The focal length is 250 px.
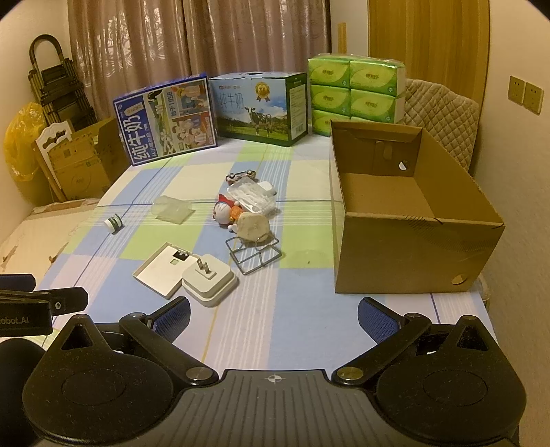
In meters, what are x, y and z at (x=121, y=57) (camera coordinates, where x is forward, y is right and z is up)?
(1.222, -1.069, 1.263)

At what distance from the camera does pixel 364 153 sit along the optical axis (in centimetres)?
51.8

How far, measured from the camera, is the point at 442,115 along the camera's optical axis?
669 millimetres

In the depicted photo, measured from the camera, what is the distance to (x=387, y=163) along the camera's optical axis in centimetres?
52.4

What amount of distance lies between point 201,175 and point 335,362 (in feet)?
1.689

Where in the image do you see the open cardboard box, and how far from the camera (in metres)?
(413,254), 0.266 metres

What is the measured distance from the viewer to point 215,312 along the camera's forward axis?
0.322 metres

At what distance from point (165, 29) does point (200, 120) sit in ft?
3.980

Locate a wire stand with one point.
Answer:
(253,253)

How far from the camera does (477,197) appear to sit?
275mm

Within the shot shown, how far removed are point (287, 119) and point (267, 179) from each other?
7.90 inches

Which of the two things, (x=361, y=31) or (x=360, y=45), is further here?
(x=360, y=45)

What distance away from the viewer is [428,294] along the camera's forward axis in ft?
1.012

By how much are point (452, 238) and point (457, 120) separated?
0.737m

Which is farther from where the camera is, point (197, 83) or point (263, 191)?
point (197, 83)

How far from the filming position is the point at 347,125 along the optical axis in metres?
0.482

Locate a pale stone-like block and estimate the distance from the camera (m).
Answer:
(254,226), 0.401 m

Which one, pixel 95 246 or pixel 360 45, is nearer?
pixel 95 246

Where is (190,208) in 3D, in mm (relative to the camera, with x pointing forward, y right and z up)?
(490, -165, 58)

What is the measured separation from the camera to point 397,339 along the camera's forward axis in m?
0.071
